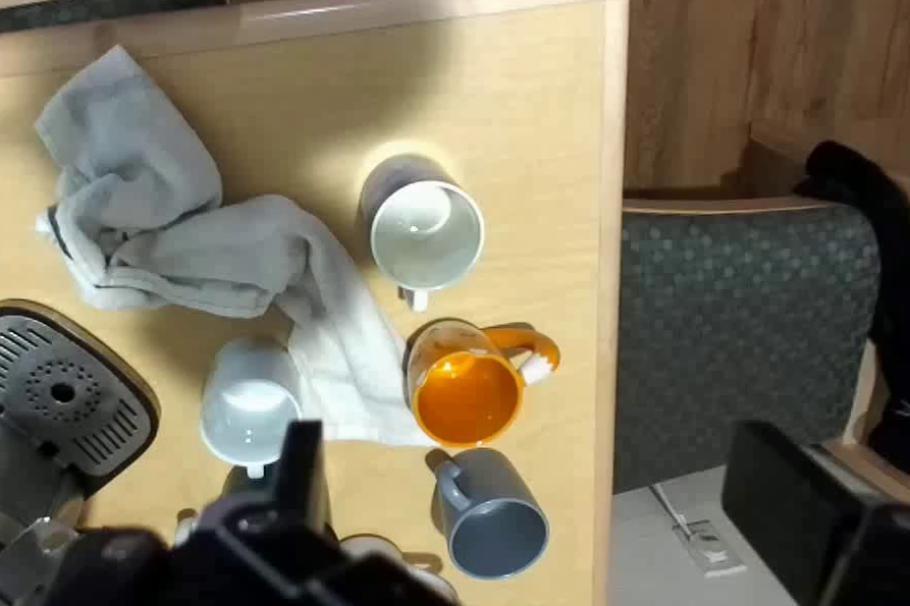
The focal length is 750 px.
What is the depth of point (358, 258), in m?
0.612
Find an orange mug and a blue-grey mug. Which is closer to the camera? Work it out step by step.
Orange mug: at (468, 402), depth ≈ 61.7 cm
Blue-grey mug: at (496, 531), depth ≈ 70.4 cm
Comparison: 61.7 < 70.4
Answer: orange mug
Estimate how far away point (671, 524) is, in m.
1.346
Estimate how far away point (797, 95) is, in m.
1.481
